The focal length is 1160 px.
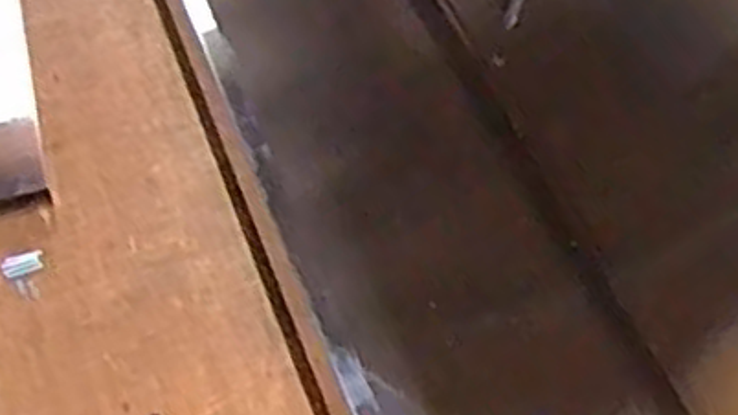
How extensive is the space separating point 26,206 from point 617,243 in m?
0.84

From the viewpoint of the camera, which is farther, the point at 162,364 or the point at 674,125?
the point at 674,125

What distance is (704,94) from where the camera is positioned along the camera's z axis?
146.6 centimetres

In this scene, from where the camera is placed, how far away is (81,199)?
1005mm

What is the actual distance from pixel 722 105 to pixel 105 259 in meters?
0.85

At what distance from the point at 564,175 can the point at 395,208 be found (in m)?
0.22

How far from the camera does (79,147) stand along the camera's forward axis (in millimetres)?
1036

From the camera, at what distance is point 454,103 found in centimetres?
146.6

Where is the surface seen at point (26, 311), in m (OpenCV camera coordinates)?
(-0.279, 0.084, 0.931)

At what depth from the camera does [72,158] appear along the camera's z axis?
1.03m

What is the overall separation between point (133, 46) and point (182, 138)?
0.13 meters

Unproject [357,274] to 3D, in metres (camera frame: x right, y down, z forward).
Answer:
(-0.016, 0.089, 1.551)

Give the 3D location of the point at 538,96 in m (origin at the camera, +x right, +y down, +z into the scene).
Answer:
(0.213, -0.139, 1.486)

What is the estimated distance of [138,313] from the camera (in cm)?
92.6

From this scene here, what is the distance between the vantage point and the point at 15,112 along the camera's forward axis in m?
1.06

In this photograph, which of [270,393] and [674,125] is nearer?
[270,393]

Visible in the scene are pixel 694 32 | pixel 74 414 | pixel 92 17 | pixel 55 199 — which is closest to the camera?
pixel 74 414

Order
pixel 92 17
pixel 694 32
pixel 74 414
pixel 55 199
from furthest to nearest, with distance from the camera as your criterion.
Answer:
pixel 694 32 → pixel 92 17 → pixel 55 199 → pixel 74 414

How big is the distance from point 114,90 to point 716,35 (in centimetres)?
75.3

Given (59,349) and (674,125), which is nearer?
(59,349)

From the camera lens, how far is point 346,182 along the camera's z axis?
1.50m

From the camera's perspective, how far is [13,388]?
882 mm

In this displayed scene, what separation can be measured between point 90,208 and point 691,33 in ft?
2.62
